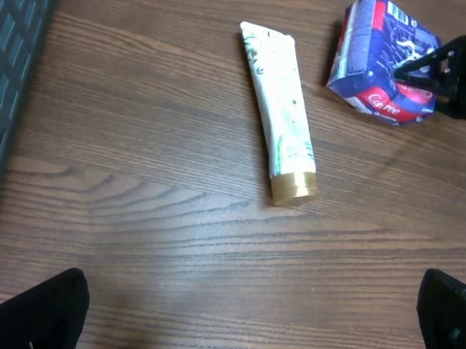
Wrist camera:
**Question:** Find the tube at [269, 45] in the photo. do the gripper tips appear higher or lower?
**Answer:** lower

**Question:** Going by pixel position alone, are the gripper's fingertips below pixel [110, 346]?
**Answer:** no

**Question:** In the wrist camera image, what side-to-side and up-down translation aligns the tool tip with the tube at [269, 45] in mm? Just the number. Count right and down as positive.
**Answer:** (+24, -48)

